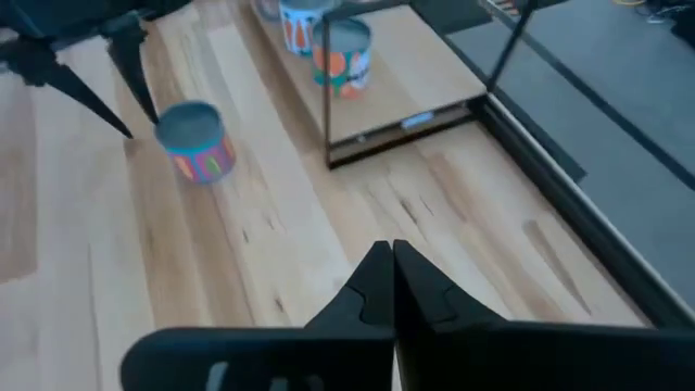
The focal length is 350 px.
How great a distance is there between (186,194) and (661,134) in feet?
6.835

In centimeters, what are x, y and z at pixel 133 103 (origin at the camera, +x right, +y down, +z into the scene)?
(-26.9, -11.6, 43.0)

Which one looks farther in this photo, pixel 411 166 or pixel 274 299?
pixel 411 166

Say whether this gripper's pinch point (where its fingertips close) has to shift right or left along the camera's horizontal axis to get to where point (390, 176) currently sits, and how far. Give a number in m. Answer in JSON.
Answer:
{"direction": "right", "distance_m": 0.032}

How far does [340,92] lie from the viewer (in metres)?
0.383

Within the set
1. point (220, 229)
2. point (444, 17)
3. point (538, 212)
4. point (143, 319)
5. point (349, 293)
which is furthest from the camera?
point (444, 17)

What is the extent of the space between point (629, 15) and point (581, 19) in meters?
0.325

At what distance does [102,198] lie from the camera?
35.9 cm

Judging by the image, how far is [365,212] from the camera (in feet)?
1.197

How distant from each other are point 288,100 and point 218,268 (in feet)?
0.743

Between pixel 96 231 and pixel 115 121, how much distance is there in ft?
0.379

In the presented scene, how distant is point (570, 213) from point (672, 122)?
1908 mm

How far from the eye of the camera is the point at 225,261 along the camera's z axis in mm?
330

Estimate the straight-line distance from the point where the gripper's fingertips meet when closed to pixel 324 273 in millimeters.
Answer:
229

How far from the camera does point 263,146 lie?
1.327ft

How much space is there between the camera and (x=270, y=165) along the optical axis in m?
0.390

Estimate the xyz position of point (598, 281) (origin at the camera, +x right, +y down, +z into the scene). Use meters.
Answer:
(0.237, 0.080, 0.336)

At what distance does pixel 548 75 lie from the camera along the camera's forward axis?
1826mm

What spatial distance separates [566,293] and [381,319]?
0.339 m

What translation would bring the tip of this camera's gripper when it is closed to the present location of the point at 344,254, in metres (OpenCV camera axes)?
(-0.018, 0.036, 0.230)

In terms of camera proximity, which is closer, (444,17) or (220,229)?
(220,229)

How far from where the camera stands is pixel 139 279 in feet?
1.041

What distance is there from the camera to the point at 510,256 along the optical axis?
1.133ft

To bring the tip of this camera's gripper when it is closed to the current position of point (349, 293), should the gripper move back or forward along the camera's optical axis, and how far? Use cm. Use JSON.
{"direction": "back", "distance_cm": 3.9}

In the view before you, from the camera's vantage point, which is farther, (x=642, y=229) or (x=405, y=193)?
(x=642, y=229)

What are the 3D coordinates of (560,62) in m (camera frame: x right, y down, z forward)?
(1.128, -0.733, 1.891)

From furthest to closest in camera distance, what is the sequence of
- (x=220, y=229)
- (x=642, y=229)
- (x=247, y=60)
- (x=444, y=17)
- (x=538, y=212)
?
1. (x=444, y=17)
2. (x=642, y=229)
3. (x=247, y=60)
4. (x=538, y=212)
5. (x=220, y=229)
